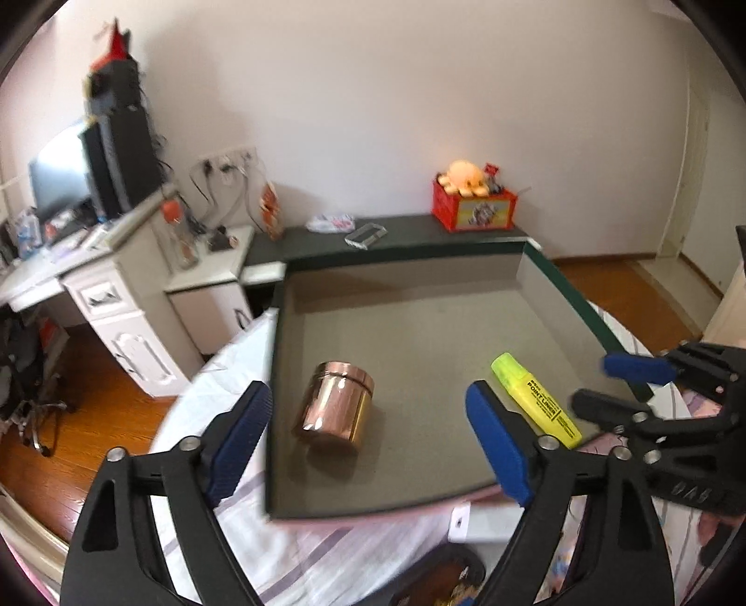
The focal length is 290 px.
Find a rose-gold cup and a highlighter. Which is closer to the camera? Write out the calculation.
Rose-gold cup: at (338, 398), depth ~ 17.4 cm
Highlighter: at (516, 379), depth ~ 20.5 cm
Compare the depths: 17.4 < 20.5
Answer: rose-gold cup
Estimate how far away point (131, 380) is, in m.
1.02
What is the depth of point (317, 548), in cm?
13.2
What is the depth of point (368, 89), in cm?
86.0
